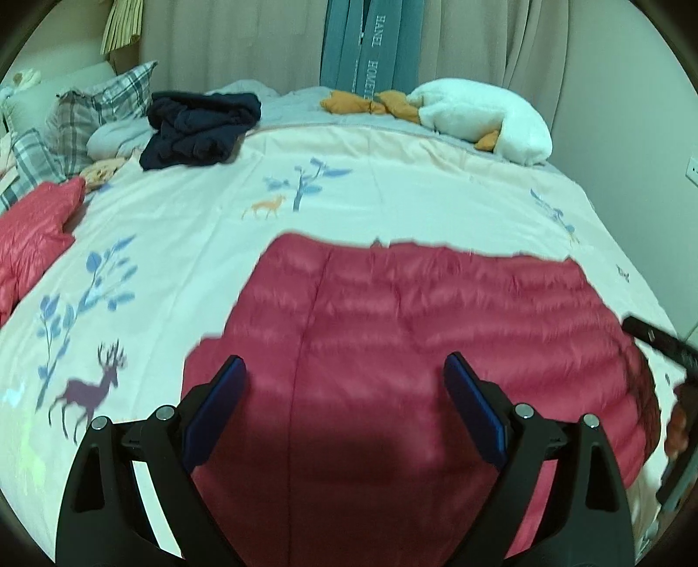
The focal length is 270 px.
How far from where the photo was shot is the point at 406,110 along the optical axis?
2.249ft

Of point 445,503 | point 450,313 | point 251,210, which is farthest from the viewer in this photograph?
point 251,210

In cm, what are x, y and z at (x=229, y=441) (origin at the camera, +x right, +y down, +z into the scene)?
(-5.4, 7.3, 10.0)

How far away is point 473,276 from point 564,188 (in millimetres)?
759

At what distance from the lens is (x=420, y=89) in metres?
0.65

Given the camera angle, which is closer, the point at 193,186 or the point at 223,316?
the point at 223,316

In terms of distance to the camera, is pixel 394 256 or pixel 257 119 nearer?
pixel 394 256

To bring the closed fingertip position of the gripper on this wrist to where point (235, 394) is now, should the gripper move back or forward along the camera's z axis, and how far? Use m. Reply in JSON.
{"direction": "back", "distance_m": 0.033}

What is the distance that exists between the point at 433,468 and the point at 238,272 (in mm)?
256

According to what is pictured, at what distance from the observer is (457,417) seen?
105 millimetres

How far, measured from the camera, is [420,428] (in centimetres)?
10.4

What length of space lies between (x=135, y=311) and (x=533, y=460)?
32.3cm

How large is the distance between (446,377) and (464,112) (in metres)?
0.79

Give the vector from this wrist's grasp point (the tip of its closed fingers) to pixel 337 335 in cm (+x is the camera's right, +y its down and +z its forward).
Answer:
(-0.4, -0.6, 1.6)

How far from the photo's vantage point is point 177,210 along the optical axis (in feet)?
1.20

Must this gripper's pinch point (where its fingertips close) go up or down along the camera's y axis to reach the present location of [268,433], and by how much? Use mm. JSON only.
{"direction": "down", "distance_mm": 33}

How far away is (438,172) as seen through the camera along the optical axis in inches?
21.74

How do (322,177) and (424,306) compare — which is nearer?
(424,306)

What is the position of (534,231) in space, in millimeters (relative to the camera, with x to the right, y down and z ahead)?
(361, -100, 418)

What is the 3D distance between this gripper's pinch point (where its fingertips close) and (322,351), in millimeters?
14

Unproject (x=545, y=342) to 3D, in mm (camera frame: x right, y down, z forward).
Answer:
(124, 36, 130)

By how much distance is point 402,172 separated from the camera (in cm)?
53.0

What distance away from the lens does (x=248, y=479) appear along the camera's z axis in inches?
3.54

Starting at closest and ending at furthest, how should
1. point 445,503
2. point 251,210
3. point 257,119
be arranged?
point 445,503 < point 251,210 < point 257,119

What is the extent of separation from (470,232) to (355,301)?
299 mm

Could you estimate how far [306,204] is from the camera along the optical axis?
391 mm

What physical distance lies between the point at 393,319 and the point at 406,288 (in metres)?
0.03
